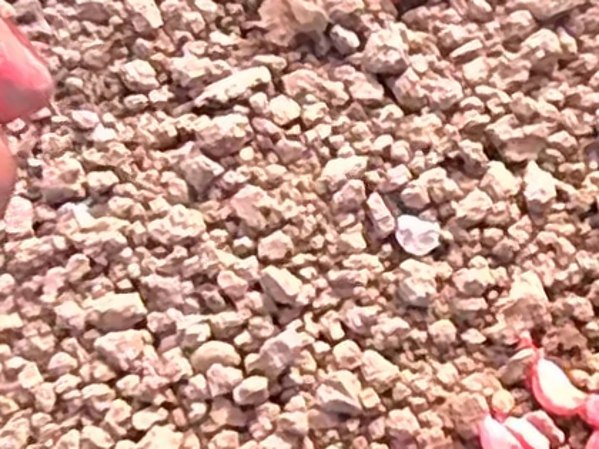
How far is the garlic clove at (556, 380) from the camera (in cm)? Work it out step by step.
Edges: (521, 341), (585, 405)
Actual span ~ 4.5 cm
Apparent span = sqrt((585 - 521)**2 + (405 - 341)**2) = 91 px
Focal length ~ 850 px
Depth = focal length * actual span / apparent span = 850 * 4.5 / 91 = 42.0 cm
